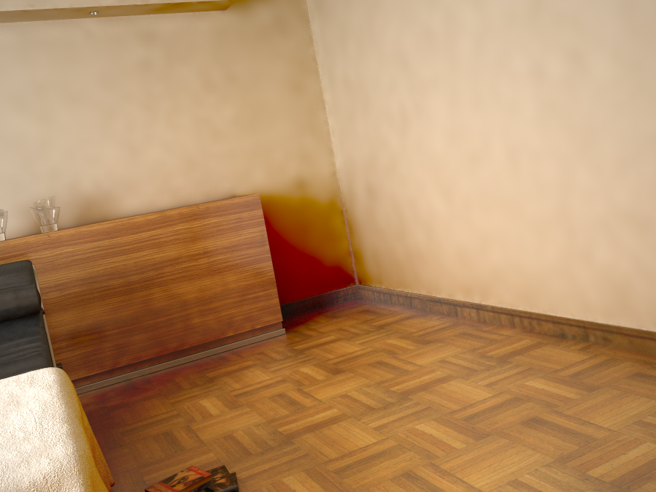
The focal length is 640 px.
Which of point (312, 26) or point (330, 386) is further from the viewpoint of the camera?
point (312, 26)

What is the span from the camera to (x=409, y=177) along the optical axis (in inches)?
153

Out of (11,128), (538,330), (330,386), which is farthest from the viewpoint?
(11,128)

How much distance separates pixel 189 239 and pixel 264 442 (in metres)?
1.64

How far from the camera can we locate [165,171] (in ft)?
13.6

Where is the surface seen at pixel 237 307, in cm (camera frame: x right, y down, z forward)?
(-55, 37, 394)

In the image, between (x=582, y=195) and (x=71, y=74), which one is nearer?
(x=582, y=195)

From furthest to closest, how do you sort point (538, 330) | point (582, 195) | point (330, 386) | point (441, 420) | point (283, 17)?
point (283, 17), point (538, 330), point (330, 386), point (582, 195), point (441, 420)

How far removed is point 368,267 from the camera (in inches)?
181

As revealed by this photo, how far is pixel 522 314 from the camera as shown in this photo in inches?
129

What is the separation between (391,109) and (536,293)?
4.71 ft

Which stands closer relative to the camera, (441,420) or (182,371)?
(441,420)

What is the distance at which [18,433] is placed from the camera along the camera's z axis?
5.52 ft

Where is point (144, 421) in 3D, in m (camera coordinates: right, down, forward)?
(-0.82, 0.78, 2.93)

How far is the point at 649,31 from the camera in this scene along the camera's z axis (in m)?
2.32

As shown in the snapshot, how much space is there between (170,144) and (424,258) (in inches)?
70.5

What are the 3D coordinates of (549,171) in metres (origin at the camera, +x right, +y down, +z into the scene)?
(1.00, -0.33, 2.90)

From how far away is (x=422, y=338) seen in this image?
345 centimetres

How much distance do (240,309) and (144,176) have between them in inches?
41.9

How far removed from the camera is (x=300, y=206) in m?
4.58

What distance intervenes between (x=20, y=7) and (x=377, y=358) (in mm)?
2771

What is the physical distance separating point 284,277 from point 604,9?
9.01 feet

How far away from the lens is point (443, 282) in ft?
12.5
